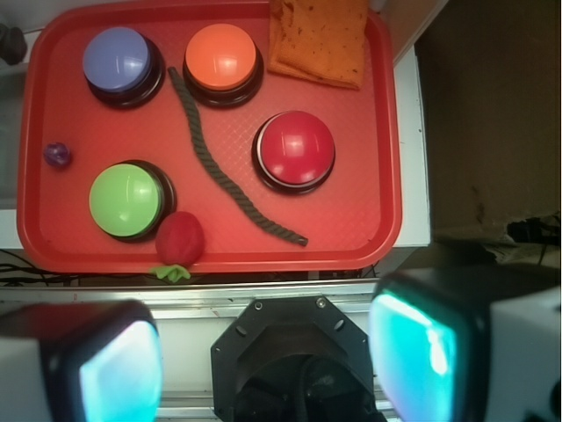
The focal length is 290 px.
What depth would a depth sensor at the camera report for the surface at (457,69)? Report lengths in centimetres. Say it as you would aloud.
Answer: twenty-eight centimetres
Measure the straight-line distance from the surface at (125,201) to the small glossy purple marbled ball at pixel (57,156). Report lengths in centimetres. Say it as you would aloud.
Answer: ten centimetres
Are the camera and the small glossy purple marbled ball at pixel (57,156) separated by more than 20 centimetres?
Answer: yes
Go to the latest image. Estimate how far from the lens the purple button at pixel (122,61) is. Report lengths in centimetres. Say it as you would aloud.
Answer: twenty-eight centimetres
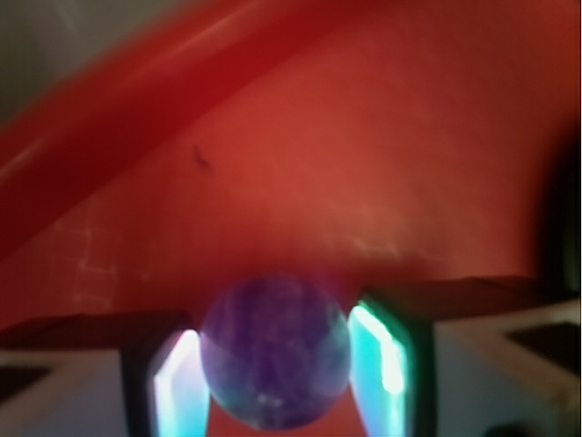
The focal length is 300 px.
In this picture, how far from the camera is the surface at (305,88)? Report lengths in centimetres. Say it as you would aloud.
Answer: seven centimetres
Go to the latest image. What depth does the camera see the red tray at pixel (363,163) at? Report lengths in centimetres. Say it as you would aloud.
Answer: seven centimetres
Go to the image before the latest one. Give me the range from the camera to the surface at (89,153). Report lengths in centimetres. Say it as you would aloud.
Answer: thirty centimetres
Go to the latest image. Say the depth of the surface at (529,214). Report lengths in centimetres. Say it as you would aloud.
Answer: seven centimetres
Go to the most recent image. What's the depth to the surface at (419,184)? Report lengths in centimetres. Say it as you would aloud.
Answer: seven centimetres
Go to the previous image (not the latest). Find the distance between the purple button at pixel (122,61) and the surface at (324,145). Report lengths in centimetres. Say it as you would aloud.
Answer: twenty-two centimetres
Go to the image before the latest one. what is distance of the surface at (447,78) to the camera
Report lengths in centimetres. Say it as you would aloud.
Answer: twenty-nine centimetres
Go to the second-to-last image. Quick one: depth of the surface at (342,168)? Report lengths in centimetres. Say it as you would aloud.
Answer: thirty-one centimetres
